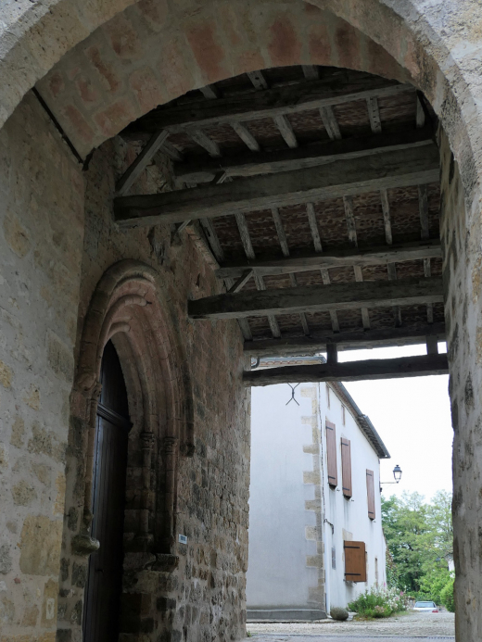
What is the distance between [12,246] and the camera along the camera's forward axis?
8.43 ft

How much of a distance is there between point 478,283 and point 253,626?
1054 centimetres

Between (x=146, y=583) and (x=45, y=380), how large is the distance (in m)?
2.88

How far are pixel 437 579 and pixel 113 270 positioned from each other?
28.1 m

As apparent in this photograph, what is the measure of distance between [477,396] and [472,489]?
0.41 metres

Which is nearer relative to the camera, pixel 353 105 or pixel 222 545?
pixel 353 105

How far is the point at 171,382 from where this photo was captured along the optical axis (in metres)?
5.64

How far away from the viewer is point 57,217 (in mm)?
2932

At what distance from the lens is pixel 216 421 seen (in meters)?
7.13

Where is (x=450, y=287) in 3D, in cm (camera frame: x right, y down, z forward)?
(81, -13, 284)

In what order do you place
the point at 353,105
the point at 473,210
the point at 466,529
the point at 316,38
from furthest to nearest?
the point at 353,105 → the point at 316,38 → the point at 466,529 → the point at 473,210

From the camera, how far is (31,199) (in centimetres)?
273

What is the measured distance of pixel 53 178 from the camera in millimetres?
2912

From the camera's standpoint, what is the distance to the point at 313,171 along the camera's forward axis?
4.60m

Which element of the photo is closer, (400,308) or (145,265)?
(145,265)

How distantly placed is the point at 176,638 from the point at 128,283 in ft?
8.88

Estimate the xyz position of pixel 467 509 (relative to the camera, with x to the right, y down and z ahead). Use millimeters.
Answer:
(719, 598, 2288)

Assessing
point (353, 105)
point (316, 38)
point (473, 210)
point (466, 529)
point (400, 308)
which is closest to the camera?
point (473, 210)

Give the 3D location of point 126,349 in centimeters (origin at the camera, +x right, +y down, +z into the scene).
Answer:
(-86, 22, 540)

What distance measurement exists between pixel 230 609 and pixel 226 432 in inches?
71.2

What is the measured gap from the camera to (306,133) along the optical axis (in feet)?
16.3

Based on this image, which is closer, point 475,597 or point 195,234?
point 475,597

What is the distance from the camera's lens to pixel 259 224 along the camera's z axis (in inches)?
254
